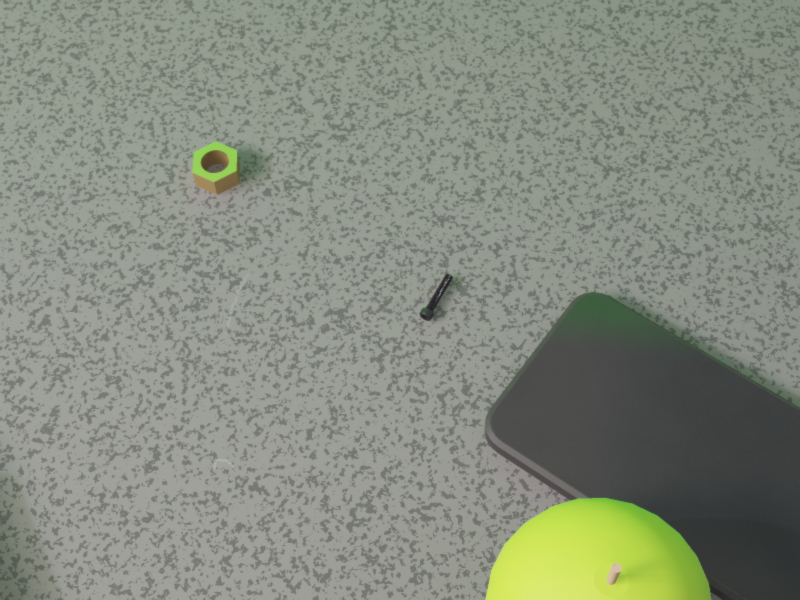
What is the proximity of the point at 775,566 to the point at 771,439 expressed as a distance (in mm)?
42

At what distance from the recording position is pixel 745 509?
1.243ft

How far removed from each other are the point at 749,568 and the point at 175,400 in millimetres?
191

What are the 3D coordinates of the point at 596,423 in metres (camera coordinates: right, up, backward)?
(0.063, -0.040, -0.394)

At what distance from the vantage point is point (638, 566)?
1.051 ft

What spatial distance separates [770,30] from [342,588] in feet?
0.92

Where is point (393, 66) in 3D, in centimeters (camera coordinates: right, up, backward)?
(-0.3, 9.2, -48.2)

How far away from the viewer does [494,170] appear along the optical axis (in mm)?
456

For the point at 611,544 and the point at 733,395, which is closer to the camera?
the point at 611,544

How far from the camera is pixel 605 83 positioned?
0.48m

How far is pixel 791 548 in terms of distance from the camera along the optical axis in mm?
372

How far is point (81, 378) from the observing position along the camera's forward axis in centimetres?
41.5

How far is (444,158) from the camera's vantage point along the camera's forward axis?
45.9cm

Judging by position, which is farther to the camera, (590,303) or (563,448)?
(590,303)

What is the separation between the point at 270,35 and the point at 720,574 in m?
0.27

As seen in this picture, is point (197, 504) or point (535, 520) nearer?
point (535, 520)

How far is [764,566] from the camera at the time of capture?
1.213 feet
